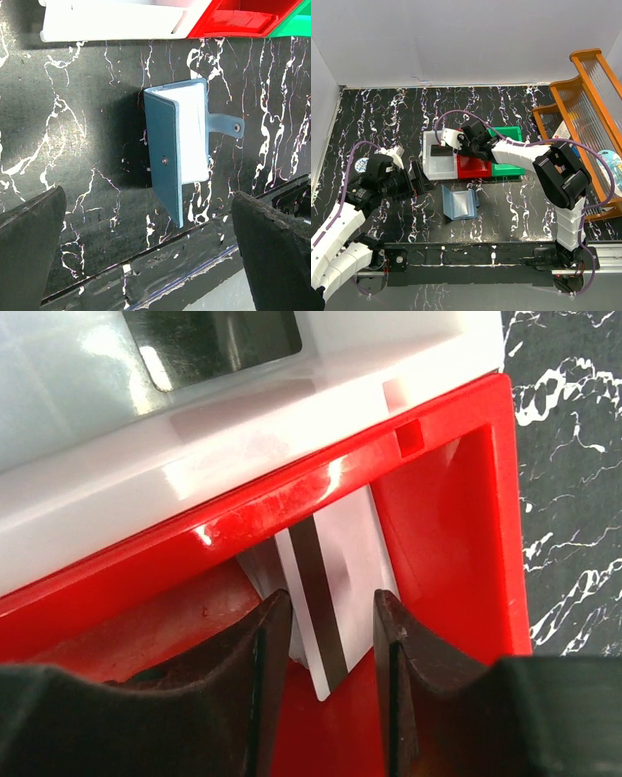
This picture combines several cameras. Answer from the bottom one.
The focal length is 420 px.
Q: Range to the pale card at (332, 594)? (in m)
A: 0.170 metres
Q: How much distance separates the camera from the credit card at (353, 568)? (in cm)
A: 17.5 centimetres
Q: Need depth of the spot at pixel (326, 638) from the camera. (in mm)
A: 172 millimetres
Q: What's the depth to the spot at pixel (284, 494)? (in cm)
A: 8.3 centimetres
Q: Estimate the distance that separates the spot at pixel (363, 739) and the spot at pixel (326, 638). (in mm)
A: 41 millimetres
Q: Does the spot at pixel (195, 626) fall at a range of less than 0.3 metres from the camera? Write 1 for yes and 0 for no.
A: 1
